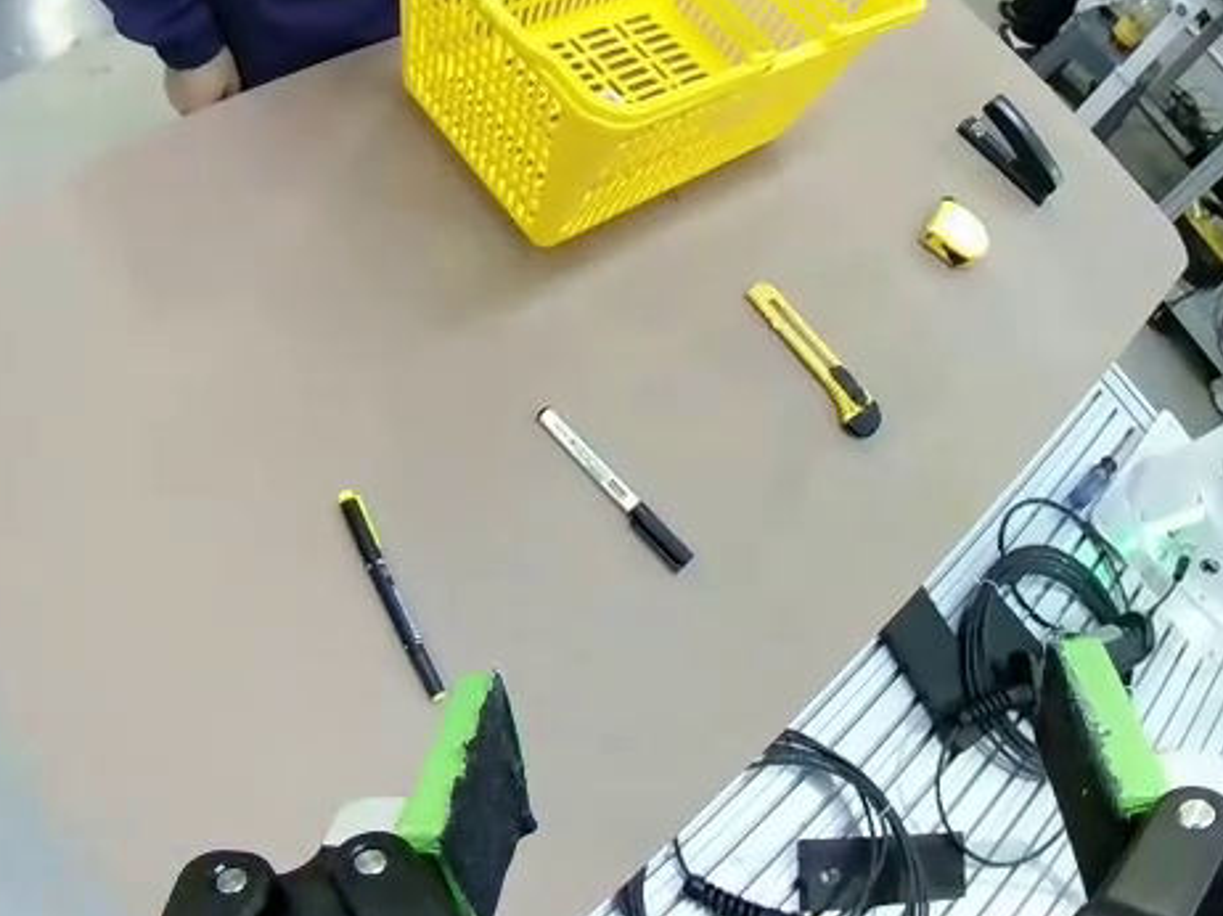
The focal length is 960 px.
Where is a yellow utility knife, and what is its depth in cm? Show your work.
Location: (859, 411)
Edge pixels: (753, 287), (875, 433)
Apparent span = sqrt((875 - 753)^2 + (433 - 287)^2) = 190 px
Actual span ≈ 14.6 cm
Distance from the camera = focal length * actual span / apparent span = 960 * 14.6 / 190 = 73.8 cm
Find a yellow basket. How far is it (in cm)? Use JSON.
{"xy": [634, 1], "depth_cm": 83.9}
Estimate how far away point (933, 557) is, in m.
0.691
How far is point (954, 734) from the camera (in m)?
0.783
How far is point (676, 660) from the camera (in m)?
0.578
